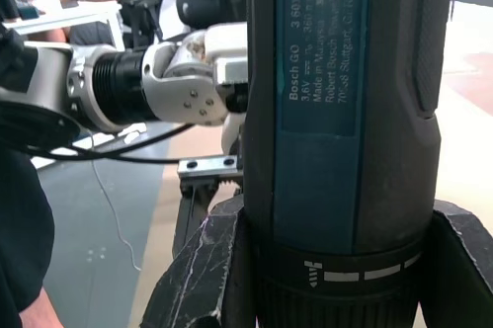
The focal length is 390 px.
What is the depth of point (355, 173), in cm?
6.5
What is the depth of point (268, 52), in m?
0.065
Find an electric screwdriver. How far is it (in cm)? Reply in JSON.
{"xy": [348, 1], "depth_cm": 6.0}
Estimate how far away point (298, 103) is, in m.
0.065
